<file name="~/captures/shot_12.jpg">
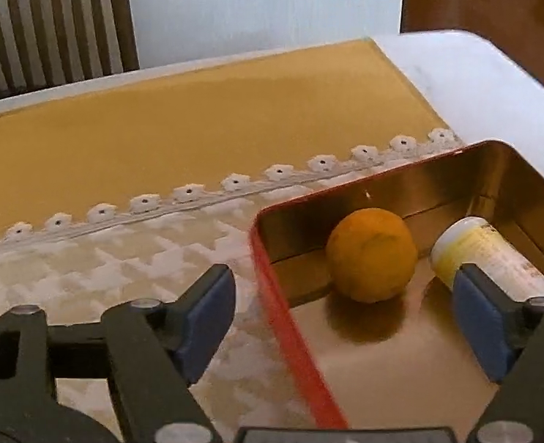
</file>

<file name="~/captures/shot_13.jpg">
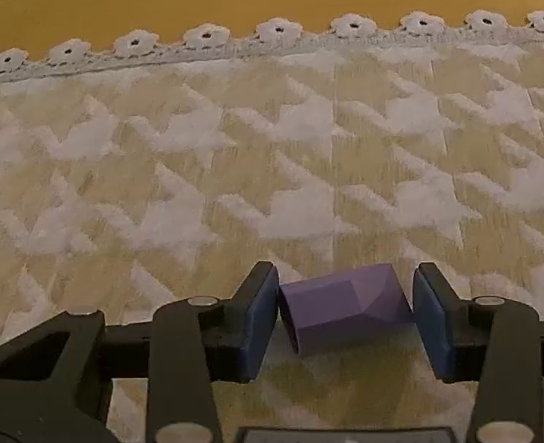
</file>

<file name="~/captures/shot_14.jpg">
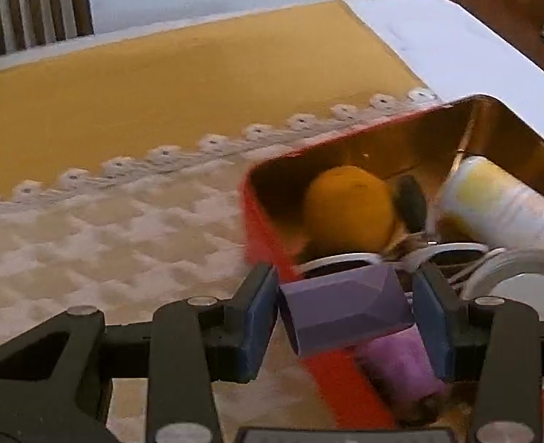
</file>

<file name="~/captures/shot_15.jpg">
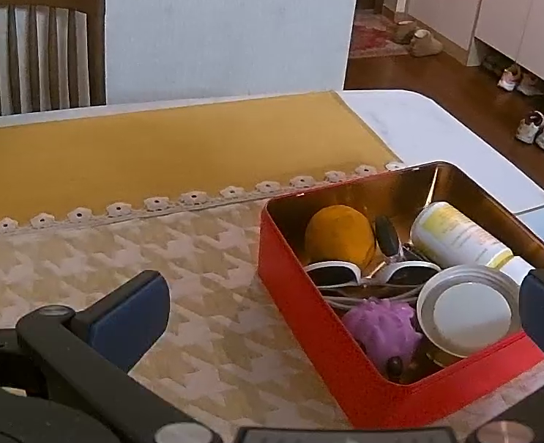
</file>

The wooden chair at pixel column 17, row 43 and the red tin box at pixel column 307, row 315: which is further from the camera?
the wooden chair
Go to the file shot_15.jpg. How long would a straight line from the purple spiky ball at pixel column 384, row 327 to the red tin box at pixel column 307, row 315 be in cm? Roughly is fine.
5 cm
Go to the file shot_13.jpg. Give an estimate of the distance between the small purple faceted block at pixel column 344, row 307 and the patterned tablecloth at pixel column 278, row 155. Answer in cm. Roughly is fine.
8 cm
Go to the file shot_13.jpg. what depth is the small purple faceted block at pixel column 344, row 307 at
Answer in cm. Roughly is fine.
14 cm
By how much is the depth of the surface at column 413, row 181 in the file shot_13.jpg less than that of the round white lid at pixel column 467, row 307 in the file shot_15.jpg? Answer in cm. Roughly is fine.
15 cm
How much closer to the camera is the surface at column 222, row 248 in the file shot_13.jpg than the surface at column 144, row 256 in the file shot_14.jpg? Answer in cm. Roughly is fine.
15 cm
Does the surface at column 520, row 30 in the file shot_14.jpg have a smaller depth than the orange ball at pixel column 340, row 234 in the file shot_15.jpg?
no
